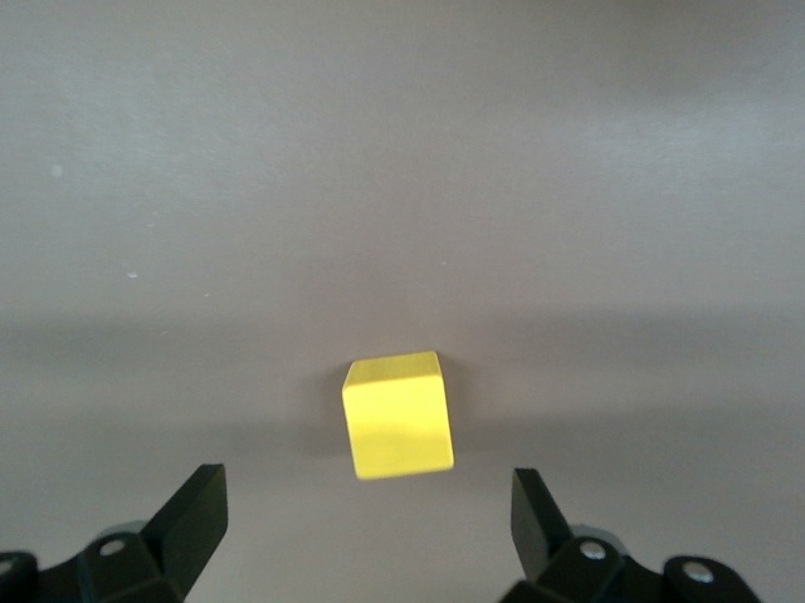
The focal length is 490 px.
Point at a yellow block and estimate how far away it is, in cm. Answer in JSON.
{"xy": [396, 415], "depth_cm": 24.2}
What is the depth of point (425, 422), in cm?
24.3
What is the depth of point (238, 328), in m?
0.281
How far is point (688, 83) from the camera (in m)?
0.258
